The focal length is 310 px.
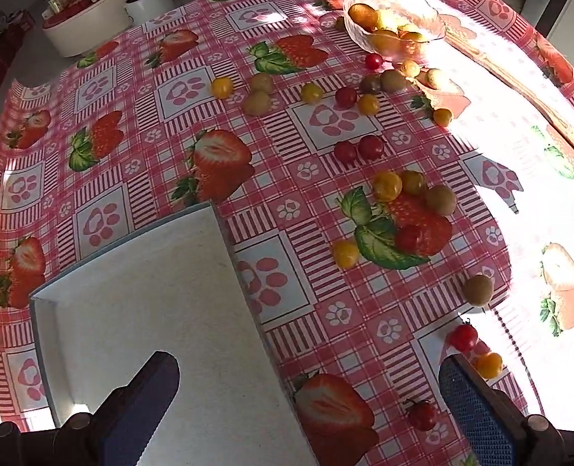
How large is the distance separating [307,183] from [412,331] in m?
0.149

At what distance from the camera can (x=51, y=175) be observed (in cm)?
31.4

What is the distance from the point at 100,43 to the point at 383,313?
1887 millimetres

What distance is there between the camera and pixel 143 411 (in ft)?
0.248

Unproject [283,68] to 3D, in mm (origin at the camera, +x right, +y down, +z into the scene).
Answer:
(-7, -189, 325)

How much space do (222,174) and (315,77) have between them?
153mm

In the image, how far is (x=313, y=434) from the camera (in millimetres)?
195

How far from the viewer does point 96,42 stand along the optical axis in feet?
4.092

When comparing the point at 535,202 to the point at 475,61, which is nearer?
the point at 535,202

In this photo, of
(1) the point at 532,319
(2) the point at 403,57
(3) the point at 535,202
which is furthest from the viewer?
(2) the point at 403,57

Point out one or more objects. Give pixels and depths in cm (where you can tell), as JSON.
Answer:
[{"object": "white rectangular tray", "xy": [182, 349], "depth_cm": 22.3}, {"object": "strawberry-print tablecloth", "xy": [304, 131], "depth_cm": 28.9}, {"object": "round coffee table", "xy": [101, 14]}, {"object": "glass bowl", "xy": [393, 27]}]

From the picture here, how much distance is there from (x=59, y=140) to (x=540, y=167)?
0.595 meters

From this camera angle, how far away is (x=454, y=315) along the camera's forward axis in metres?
0.216

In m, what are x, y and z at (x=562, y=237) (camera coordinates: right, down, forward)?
(0.276, -0.005, 0.225)

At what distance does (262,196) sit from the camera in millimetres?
267

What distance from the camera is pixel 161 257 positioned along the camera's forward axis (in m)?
0.252

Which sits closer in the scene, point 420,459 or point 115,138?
point 420,459

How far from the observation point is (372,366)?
210 mm
